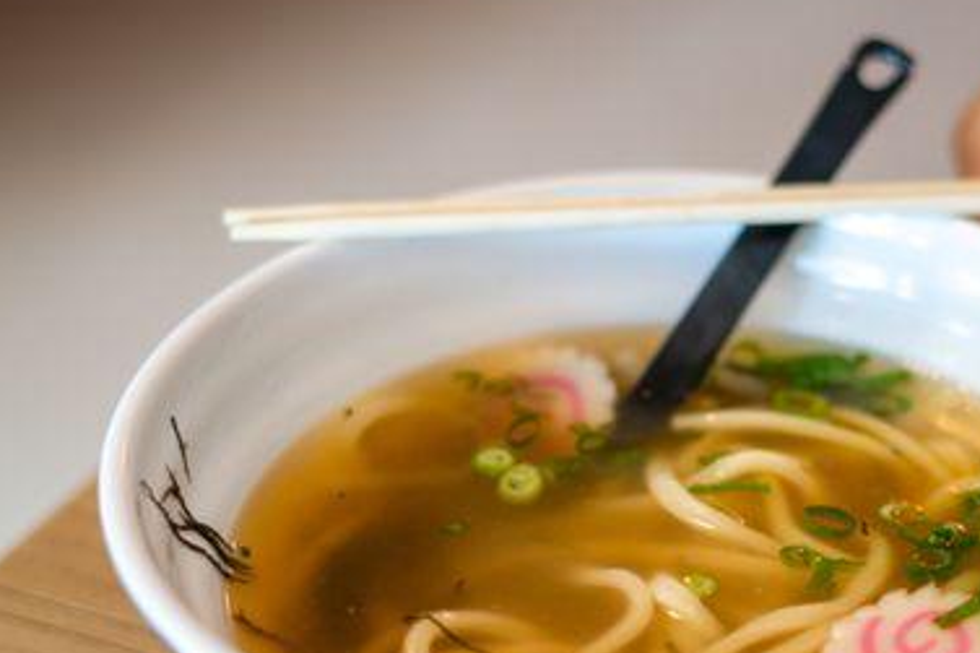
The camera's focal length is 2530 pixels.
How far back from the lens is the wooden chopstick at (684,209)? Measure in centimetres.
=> Somewhere near 50.5 cm.
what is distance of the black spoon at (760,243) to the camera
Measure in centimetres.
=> The camera is 52.5 cm from the black spoon at (760,243).
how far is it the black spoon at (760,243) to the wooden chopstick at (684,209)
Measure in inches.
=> About 1.0 in.
